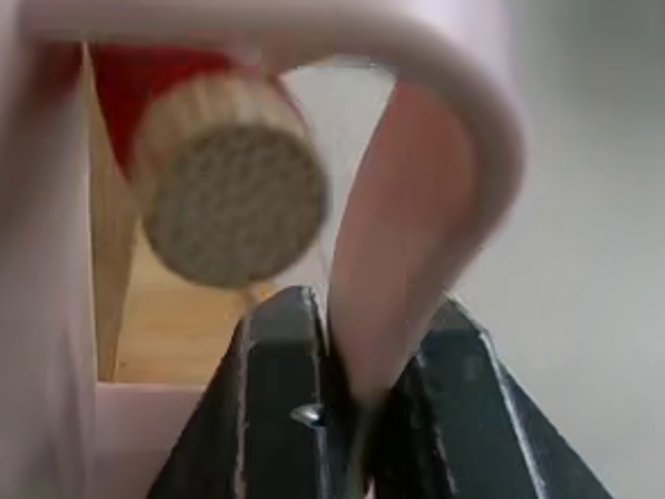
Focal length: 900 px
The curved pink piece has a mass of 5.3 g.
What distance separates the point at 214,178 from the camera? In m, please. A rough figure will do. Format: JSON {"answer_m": 0.06}
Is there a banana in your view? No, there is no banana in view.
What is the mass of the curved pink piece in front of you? The curved pink piece has a mass of 5.3 g.
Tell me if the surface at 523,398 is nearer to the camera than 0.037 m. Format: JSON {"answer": false}
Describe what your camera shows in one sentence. Black gripper fingers reach up from the bottom toward a curved pink piece, with a round, wood-coloured cylinder with a textured grey end and something red behind it.
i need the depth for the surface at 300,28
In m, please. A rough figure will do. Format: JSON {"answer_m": 0.05}
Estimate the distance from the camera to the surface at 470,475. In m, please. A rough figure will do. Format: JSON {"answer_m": 0.07}
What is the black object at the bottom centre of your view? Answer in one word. Gripper
